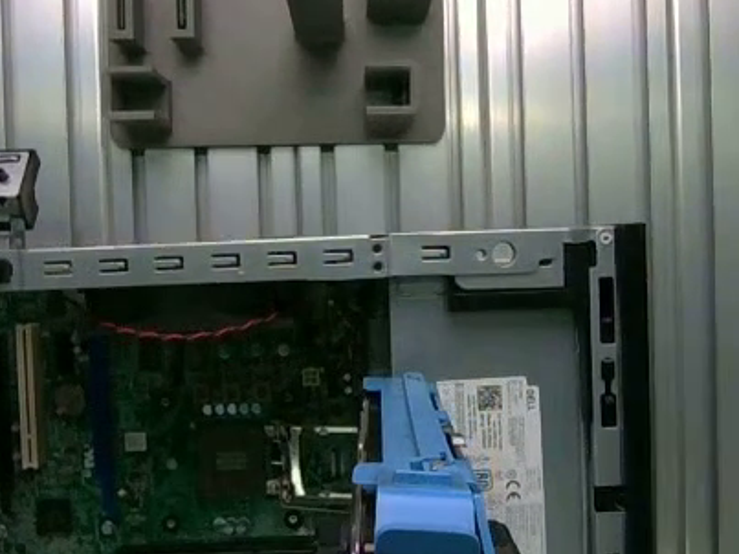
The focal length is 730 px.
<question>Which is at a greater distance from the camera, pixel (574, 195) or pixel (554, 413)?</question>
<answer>Pixel (574, 195).</answer>
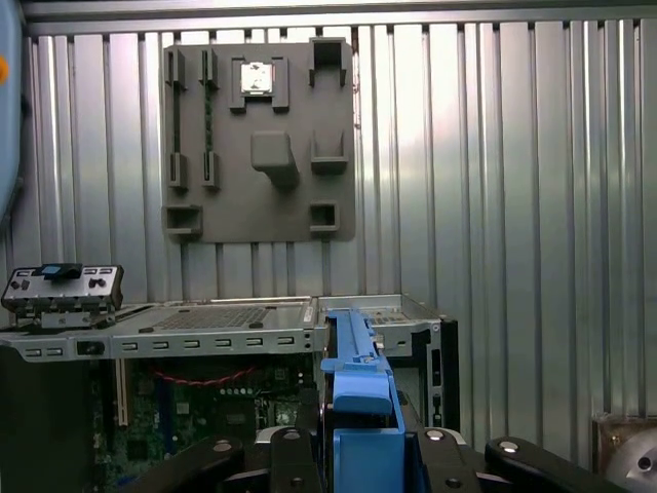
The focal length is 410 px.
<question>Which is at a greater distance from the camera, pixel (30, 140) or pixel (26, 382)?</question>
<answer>Pixel (30, 140).</answer>
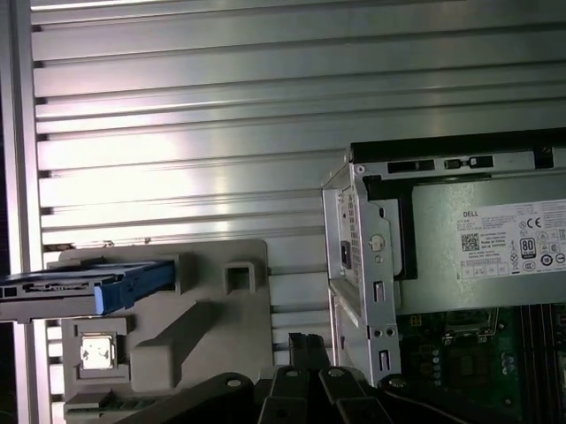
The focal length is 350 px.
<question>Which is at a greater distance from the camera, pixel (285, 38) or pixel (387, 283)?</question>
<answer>Pixel (285, 38).</answer>
